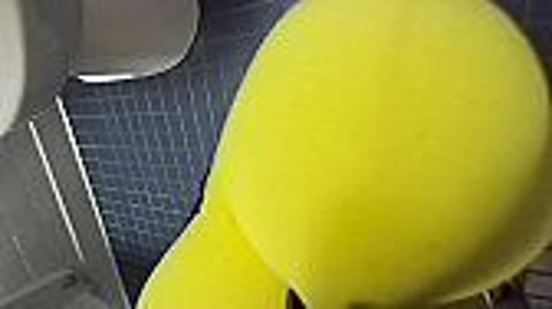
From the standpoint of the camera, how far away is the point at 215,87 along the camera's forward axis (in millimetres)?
672

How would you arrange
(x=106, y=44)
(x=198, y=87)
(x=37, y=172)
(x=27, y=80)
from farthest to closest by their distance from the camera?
1. (x=37, y=172)
2. (x=198, y=87)
3. (x=106, y=44)
4. (x=27, y=80)

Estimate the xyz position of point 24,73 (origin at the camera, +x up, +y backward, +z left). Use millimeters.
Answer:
(99, -338, 289)

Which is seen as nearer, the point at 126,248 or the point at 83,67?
the point at 83,67

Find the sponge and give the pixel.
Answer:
[379,156]

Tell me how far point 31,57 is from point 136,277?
3.362ft

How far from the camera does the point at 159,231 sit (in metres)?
0.96

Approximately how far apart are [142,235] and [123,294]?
0.38 m

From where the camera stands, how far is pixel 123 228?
3.453ft

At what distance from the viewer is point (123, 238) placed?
1.07 m

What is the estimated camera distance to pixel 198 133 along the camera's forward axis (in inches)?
29.26

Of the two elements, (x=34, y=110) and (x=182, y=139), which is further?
(x=182, y=139)

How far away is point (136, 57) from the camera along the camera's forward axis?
0.59 m

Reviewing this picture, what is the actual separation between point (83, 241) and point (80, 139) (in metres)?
0.38

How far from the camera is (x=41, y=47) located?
1.132 feet

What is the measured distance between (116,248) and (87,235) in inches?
4.70

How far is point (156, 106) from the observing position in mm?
780

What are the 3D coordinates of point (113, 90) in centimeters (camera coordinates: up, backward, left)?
(19.5, -83.5, 45.2)
